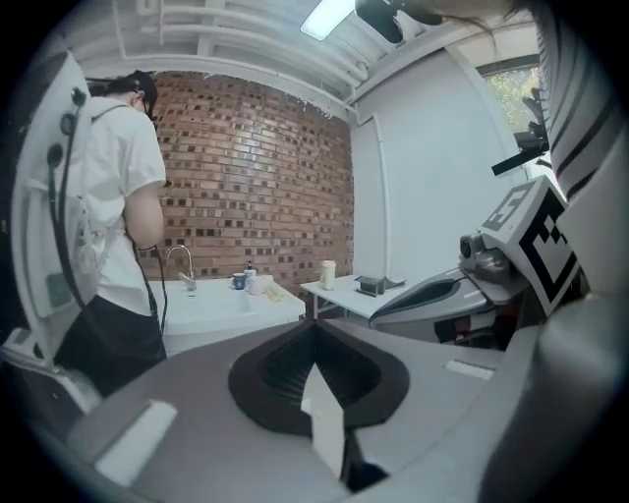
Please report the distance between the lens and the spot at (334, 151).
1.199 metres.
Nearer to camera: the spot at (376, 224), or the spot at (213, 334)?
The spot at (213, 334).
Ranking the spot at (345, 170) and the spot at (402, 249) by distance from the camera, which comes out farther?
The spot at (345, 170).
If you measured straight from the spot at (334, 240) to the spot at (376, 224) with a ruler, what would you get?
0.371 metres.
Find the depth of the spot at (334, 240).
1.242 metres.
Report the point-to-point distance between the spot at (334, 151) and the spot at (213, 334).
1.523 metres.
